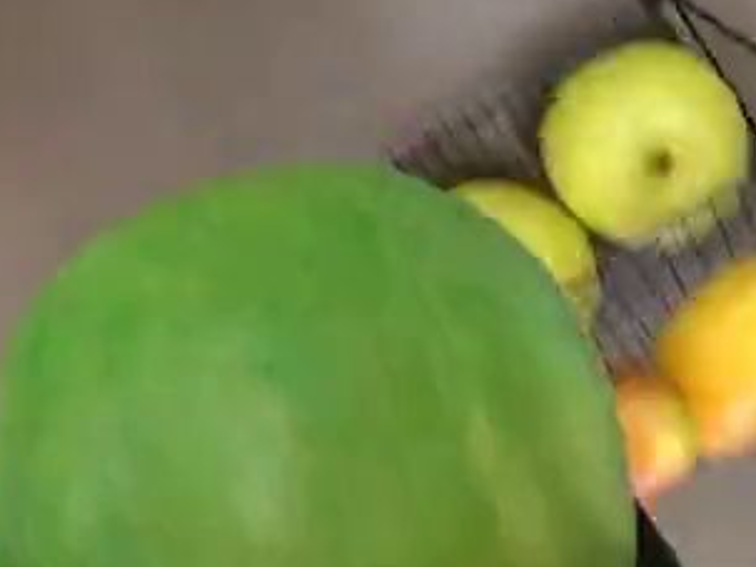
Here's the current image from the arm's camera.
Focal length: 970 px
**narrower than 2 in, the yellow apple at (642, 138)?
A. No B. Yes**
A. No

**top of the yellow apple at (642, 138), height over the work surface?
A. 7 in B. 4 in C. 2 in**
B. 4 in

